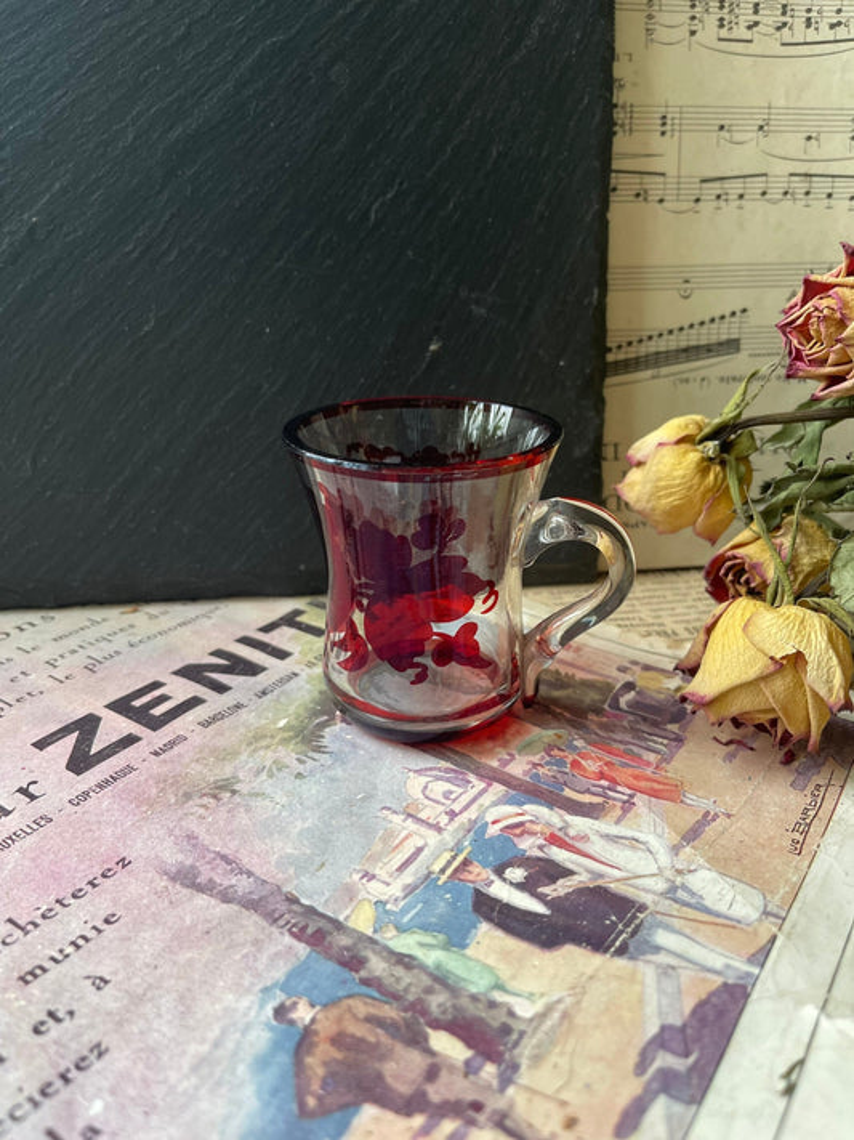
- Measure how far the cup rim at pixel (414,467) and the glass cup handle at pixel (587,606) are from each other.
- Approximately 6.1 centimetres.
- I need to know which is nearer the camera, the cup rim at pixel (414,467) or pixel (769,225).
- The cup rim at pixel (414,467), it seems.
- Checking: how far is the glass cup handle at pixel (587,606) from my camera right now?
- Depth: 31.0 centimetres.
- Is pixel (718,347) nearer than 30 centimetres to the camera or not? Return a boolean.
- False
